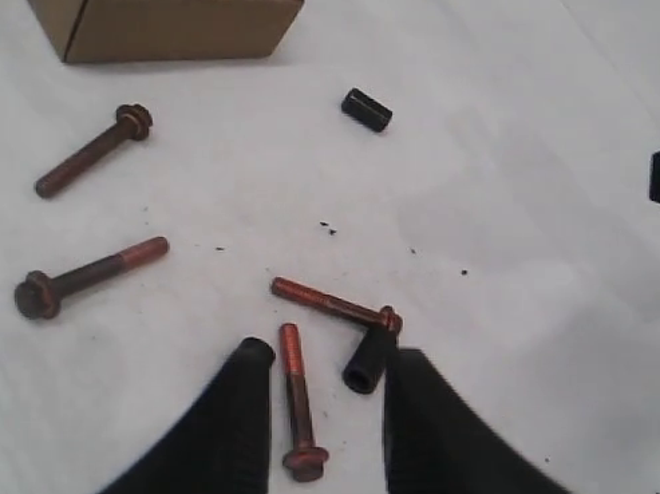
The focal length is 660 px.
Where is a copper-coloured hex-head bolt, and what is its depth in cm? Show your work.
Location: (288, 289)
Edges: (270, 287), (402, 323)
Size in pixels = sqrt((402 - 270)^2 + (323 - 287)^2) = 137 px
Real size ≈ 7.4 cm
Depth = focal length * real size / size in pixels = 660 * 7.4 / 137 = 35.6 cm
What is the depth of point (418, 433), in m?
0.089
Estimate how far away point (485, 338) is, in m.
0.407
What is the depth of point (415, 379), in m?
0.102
